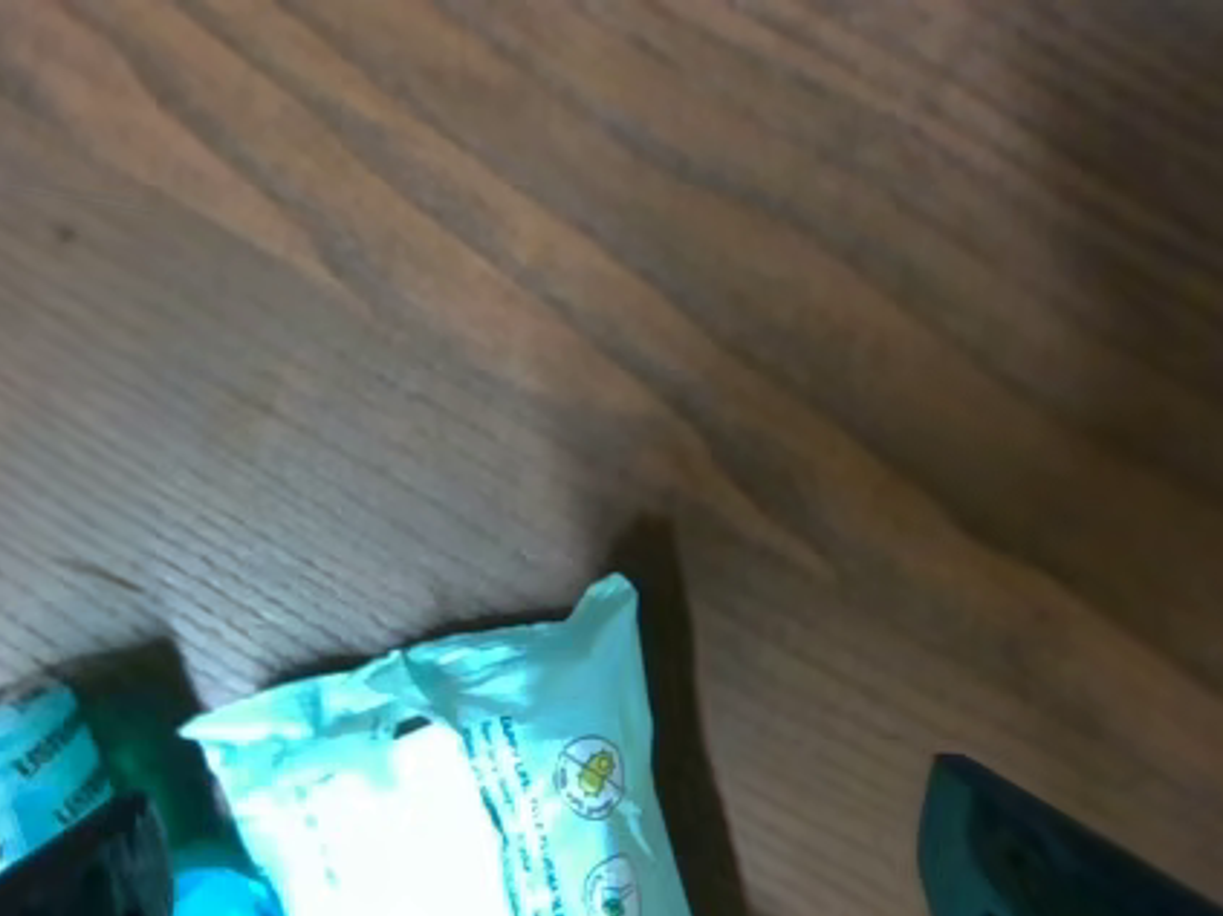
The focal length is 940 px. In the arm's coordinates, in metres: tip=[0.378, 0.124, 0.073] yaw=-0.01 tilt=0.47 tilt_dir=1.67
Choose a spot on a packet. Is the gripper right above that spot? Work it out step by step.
Packet: pixel (432, 775)
Where the gripper would land: (539, 745)
Error right in the image ≈ -0.017 m
Error up in the image ≈ -0.005 m
Image right, in the arm's axes = (cos(yaw), sin(yaw)) = (cos(-0.01), sin(-0.01)) = (1.000, -0.010)
Image up, in the arm's axes = (-sin(yaw), cos(yaw)) = (0.010, 1.000)
Move = error right × image right + error up × image up = -0.017 × (1.000, -0.010) + (-0.005) × (0.010, 1.000) = (-0.017, -0.005) m
Target = tip + move = (0.378, 0.124) + (-0.017, -0.005) = (0.361, 0.119) m
Length of the move = √((-0.017)² + (-0.005)²) = 0.018 m
Lined up (within 0.02 m)? 0.018 < 0.02, so yes
